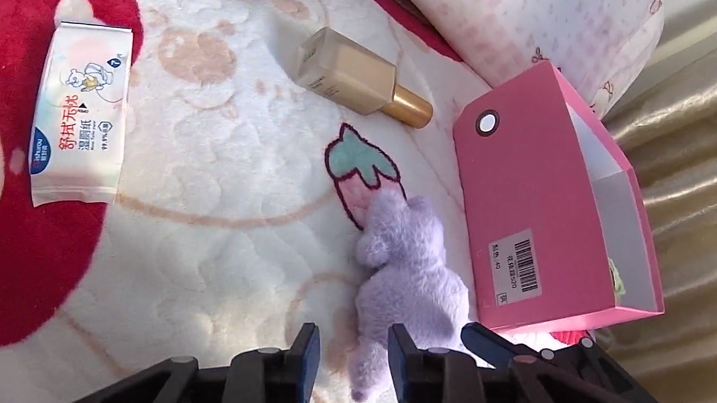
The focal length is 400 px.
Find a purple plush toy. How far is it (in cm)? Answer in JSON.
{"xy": [412, 285], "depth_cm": 20.3}
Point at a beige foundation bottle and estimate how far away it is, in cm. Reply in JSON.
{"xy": [348, 72], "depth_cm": 24.0}
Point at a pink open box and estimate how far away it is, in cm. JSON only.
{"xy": [523, 210], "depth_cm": 27.2}
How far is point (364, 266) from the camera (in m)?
0.23
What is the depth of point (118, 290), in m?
0.14
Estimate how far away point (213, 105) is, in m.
0.20
